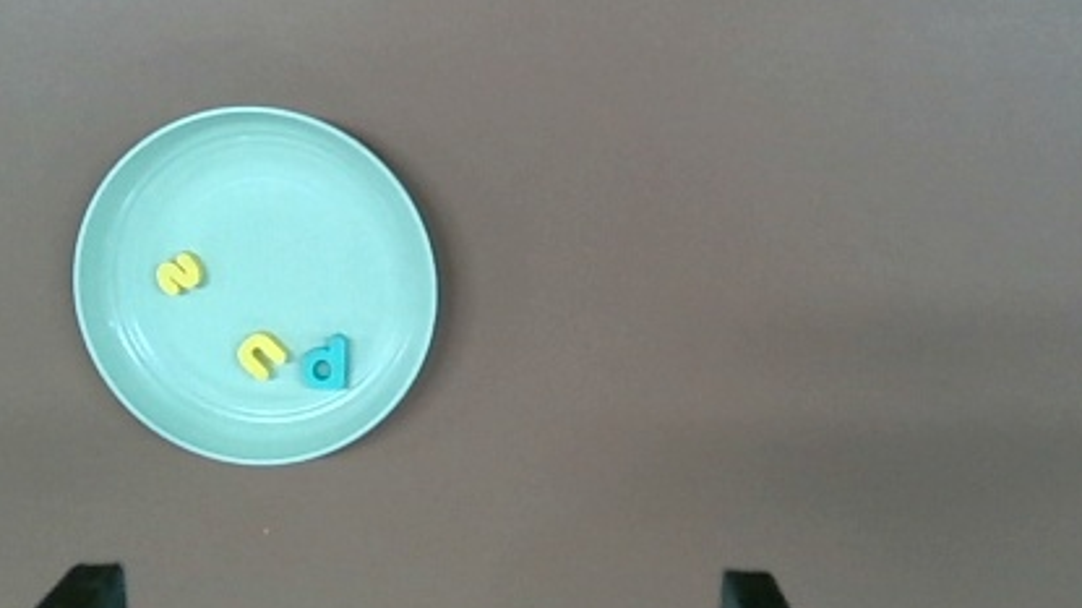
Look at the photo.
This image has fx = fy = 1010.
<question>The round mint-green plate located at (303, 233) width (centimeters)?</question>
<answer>Roughly 19.8 centimeters.</answer>
